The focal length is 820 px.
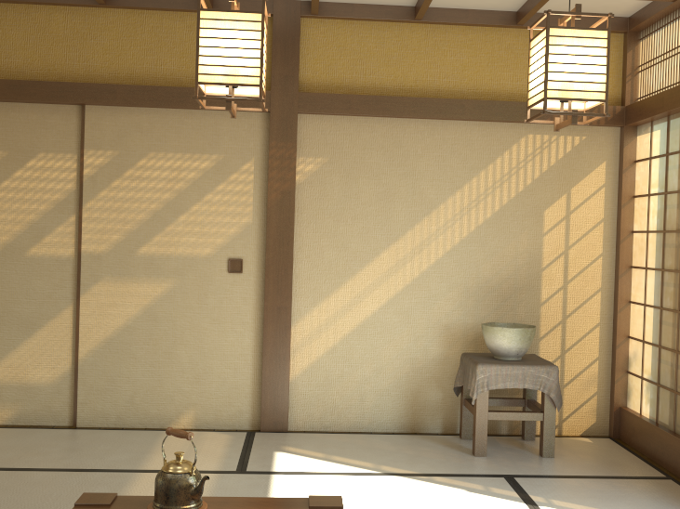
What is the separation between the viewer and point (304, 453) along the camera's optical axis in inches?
204

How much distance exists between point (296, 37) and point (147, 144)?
127 cm

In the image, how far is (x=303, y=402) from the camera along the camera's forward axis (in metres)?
5.82

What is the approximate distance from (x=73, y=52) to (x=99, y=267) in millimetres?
1492

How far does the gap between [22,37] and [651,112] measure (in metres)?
4.26

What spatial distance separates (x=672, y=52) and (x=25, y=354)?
478 cm

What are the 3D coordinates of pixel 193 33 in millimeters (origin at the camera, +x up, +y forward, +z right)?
(1531, 5729, -1011)

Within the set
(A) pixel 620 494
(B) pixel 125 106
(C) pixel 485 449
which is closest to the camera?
(A) pixel 620 494

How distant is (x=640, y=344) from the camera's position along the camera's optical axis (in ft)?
18.5

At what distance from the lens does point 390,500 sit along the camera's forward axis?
14.2 feet

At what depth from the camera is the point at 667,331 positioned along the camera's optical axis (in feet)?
17.2

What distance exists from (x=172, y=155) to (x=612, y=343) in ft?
11.1

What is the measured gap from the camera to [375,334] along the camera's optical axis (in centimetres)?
583

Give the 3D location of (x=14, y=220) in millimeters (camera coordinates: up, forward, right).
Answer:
(235, 5736, -2244)

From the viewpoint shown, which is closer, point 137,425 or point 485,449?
point 485,449

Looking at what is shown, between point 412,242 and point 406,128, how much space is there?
0.81 meters

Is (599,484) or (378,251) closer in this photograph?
(599,484)

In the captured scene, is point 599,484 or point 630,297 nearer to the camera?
point 599,484

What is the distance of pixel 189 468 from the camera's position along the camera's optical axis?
305 centimetres

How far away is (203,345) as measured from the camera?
5.79 m

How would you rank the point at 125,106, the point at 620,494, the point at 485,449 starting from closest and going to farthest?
the point at 620,494, the point at 485,449, the point at 125,106

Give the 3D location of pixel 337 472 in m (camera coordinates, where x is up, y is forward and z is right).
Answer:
(-1.27, 4.80, -0.02)

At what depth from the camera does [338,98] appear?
225 inches
